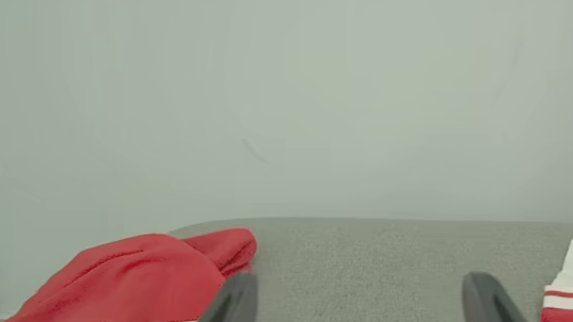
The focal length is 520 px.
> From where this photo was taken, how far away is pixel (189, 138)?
26.0 in
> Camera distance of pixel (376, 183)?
24.2 in
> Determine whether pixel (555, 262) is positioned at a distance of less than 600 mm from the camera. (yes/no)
Yes
